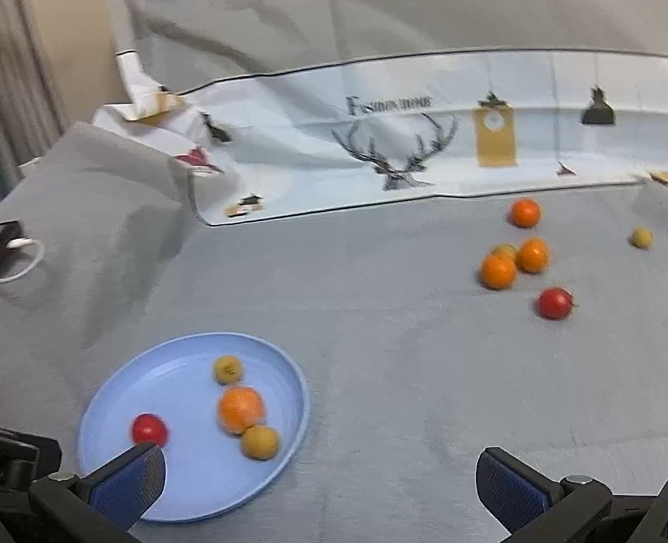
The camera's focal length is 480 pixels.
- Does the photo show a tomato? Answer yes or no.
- yes
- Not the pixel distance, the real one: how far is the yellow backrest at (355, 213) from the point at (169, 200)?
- I'd need a view that shows the yellow backrest, and this one doesn't.
